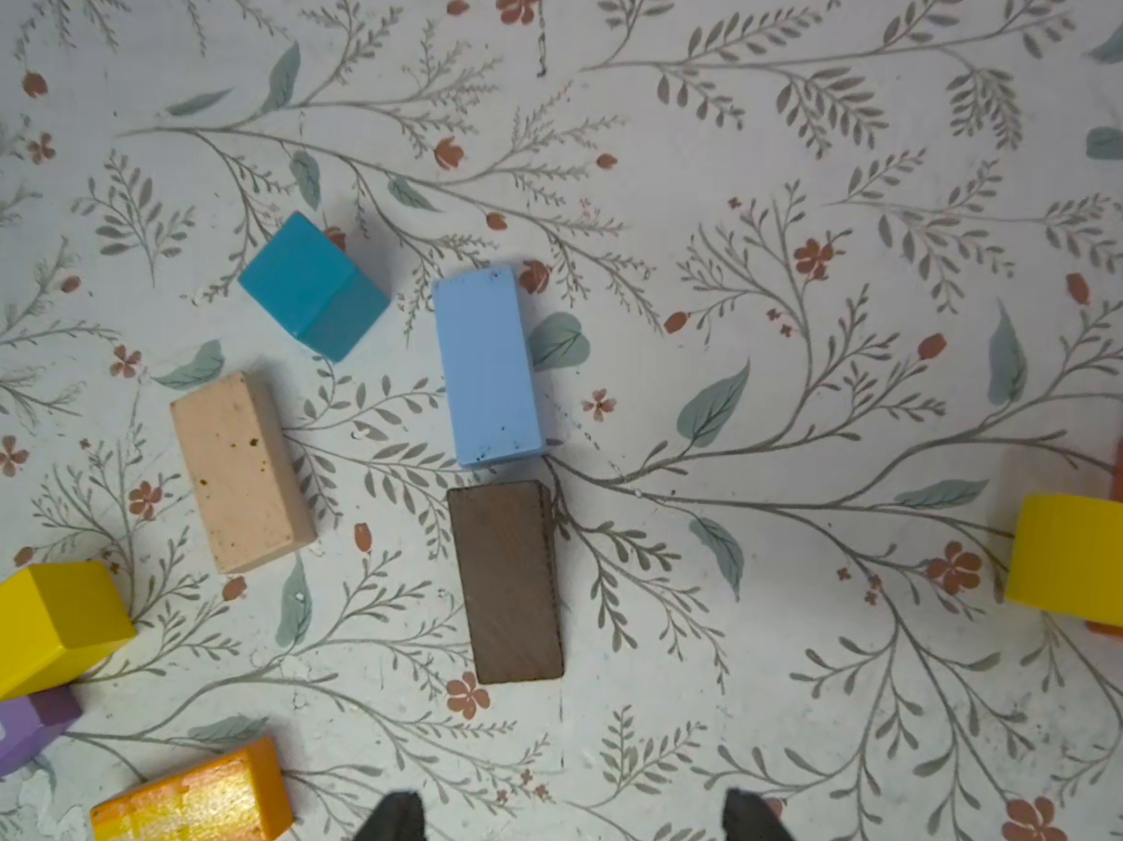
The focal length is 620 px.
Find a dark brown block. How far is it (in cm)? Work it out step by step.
Pixel: (501, 518)
Opposite edges: (495, 483), (527, 680)
Size in the image = √((527 - 495)² + (680 - 483)²) = 200 px
Real size ≈ 6.3 cm
Distance from the camera = focal length × real size / size in the image = 620 × 6.3 / 200 = 19.5 cm
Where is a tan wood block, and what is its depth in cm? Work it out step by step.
Pixel: (228, 425)
Opposite edges: (211, 384), (270, 559)
Size in the image = √((270 - 211)² + (559 - 384)²) = 185 px
Real size ≈ 6.1 cm
Distance from the camera = focal length × real size / size in the image = 620 × 6.1 / 185 = 20.4 cm
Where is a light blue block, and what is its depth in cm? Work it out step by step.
Pixel: (489, 386)
Opposite edges: (469, 273), (502, 461)
Size in the image = √((502 - 469)² + (461 - 273)²) = 191 px
Real size ≈ 6.1 cm
Distance from the camera = focal length × real size / size in the image = 620 × 6.1 / 191 = 19.8 cm
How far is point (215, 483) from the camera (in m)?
0.211
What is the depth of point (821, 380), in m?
0.210
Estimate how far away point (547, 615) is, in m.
0.200
